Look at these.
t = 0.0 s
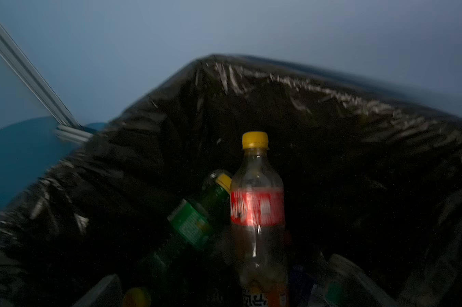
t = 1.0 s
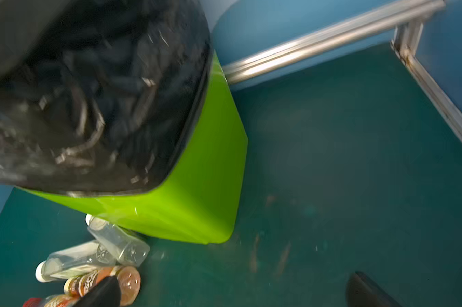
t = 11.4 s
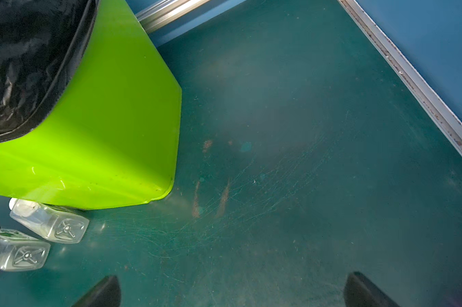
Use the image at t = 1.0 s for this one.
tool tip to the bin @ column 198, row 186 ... 7.9 in
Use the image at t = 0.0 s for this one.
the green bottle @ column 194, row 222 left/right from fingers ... left 1.4 in
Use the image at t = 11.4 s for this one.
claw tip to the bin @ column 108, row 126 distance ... 8.8 in
